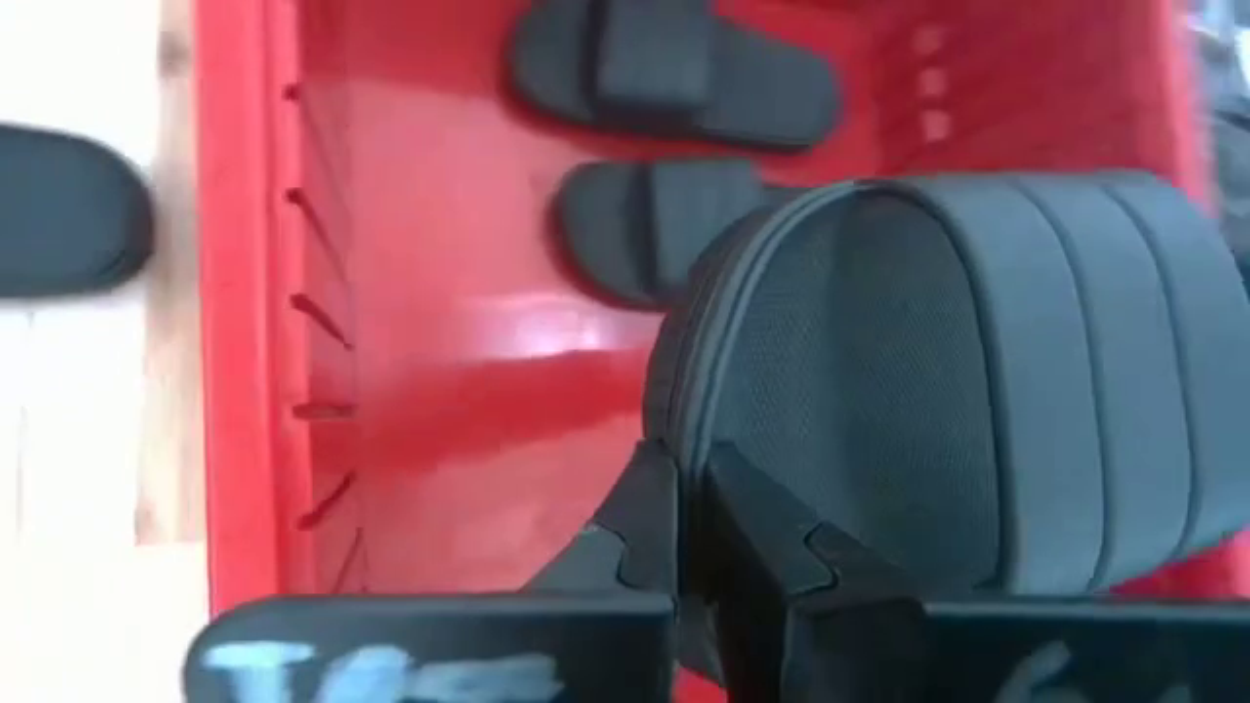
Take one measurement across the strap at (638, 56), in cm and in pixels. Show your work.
Actual span ≈ 7.3 cm
Edges: (598, 56), (711, 56)
Span in pixels = 711 - 598 = 113 px
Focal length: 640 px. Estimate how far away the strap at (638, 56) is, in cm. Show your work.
Distance from the camera = focal length * actual span / span in pixels = 640 * 7.3 / 113 = 41.3 cm
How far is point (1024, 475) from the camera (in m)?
0.110
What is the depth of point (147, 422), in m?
0.327
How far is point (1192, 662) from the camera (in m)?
0.036
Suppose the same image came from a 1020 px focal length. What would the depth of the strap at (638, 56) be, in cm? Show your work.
Distance from the camera = focal length * actual span / span in pixels = 1020 * 7.3 / 113 = 65.9 cm
